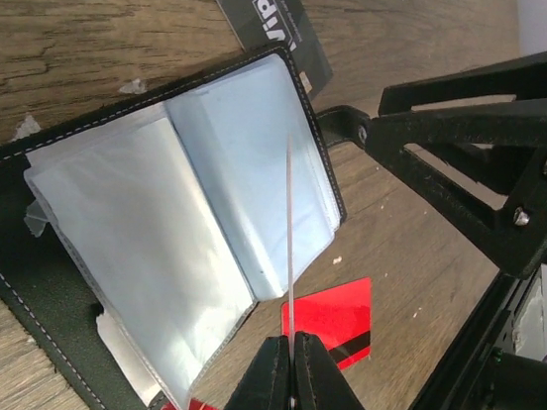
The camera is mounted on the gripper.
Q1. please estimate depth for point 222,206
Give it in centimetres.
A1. approx. 16.0 centimetres

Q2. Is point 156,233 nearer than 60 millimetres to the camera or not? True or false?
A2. false

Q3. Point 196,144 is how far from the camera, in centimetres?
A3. approx. 14.9 centimetres

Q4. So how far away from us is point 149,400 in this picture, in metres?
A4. approx. 0.141 metres

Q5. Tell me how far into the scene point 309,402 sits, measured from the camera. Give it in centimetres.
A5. approx. 6.2 centimetres

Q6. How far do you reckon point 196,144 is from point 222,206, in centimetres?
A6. approx. 2.7 centimetres

